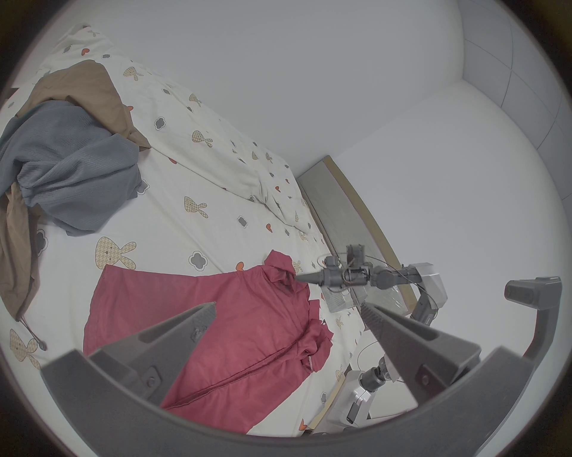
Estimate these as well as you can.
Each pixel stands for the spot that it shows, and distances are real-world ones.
**Question:** Next, the distance between point (x=387, y=245) and point (x=364, y=339). Roughly is fine.
**Answer:** 70 cm

**Question:** Find the depth of point (x=334, y=297). Roughly is fine.
**Answer:** 70 cm

**Question:** Judge whether point (x=261, y=271) lies more than 30 cm away from the camera. Reply YES or NO.
**Answer:** YES

**Question:** Identify whichever of point (x=388, y=222) and point (x=364, y=339) lies farther from the camera.
**Answer:** point (x=388, y=222)

**Question:** Work out which of point (x=183, y=247) and point (x=168, y=164) is closer to the camera.
**Answer:** point (x=183, y=247)

**Question:** I'm wondering how far point (x=388, y=222) is from point (x=334, y=297). Roughly is fine.
**Answer:** 85 cm

**Question:** Can you tell how far point (x=387, y=245) is from the camera? Roughly is fine.
**Answer:** 106 cm

